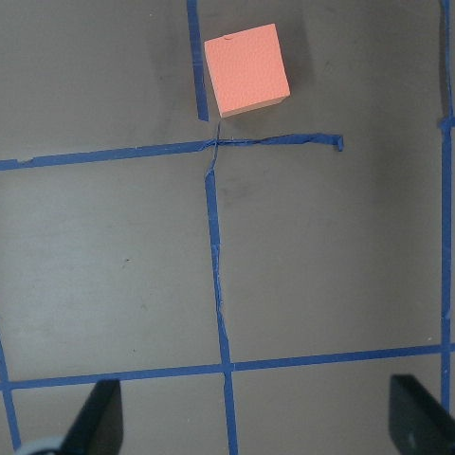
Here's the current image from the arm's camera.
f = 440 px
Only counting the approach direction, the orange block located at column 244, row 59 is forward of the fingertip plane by 22 cm.
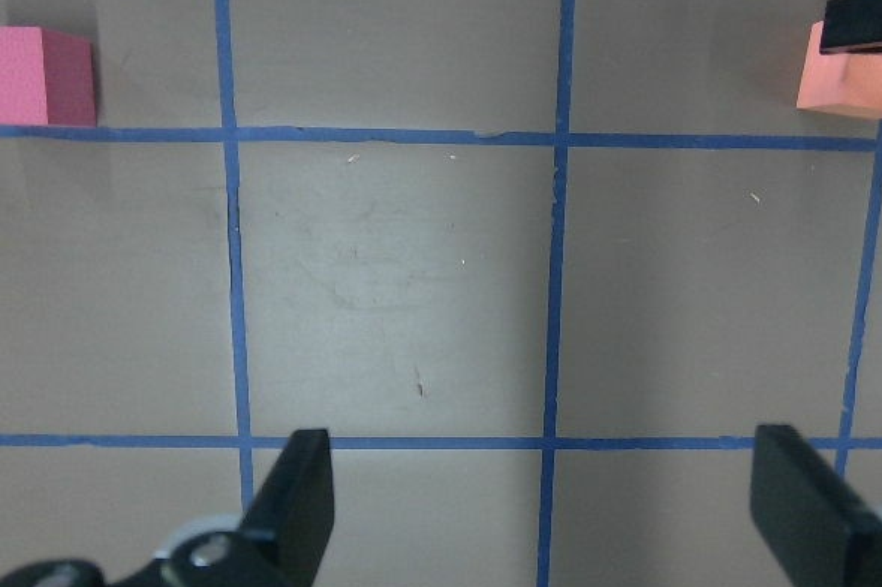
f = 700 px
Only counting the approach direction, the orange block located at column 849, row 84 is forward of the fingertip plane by 32 cm.
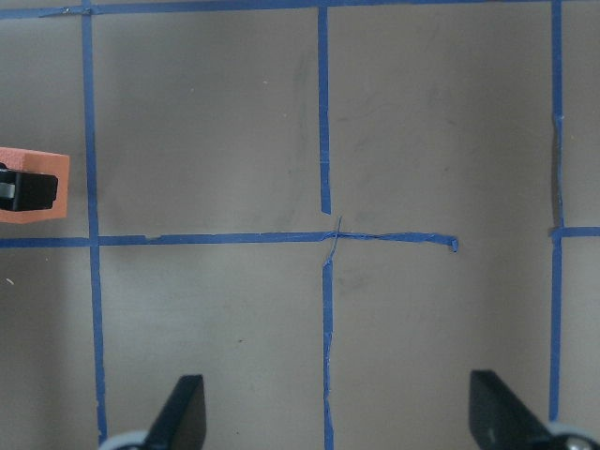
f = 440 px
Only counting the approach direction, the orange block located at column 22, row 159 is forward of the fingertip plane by 21 cm.
